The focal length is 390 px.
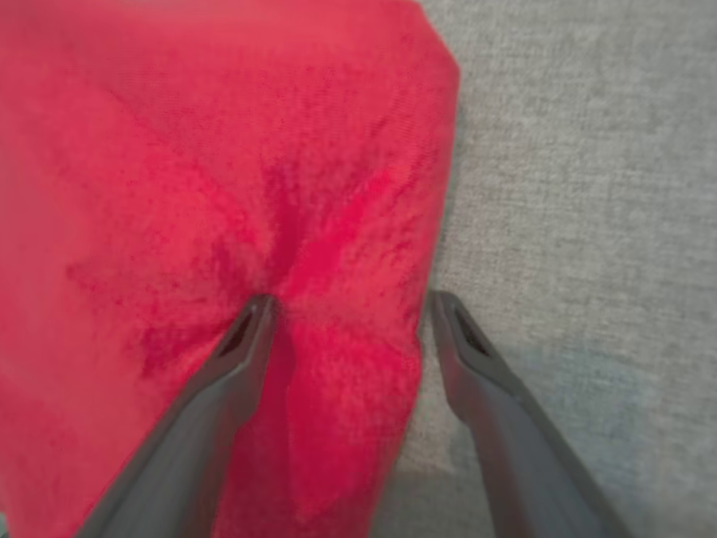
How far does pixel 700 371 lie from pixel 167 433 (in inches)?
4.10

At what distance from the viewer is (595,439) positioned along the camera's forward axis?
8.6cm

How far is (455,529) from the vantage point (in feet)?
0.31

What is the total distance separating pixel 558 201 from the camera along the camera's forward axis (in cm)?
9.3

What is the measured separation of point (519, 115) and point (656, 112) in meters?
0.03

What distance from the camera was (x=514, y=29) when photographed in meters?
0.10

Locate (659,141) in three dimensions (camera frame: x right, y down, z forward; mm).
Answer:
(66, -28, 88)

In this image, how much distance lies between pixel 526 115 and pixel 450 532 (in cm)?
10.3

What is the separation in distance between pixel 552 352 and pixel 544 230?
0.03 m

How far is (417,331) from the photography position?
0.10m

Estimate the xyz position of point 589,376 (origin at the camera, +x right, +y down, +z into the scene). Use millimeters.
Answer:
(50, 23, 87)

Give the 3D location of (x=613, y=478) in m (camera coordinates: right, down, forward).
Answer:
(0.054, 0.045, 0.084)

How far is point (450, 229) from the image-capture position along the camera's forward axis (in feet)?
0.33

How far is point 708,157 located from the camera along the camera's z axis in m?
0.09

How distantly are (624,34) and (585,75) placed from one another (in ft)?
0.04

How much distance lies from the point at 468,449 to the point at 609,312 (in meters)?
0.04

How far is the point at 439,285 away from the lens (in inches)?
3.89

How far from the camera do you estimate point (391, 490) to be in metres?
0.10
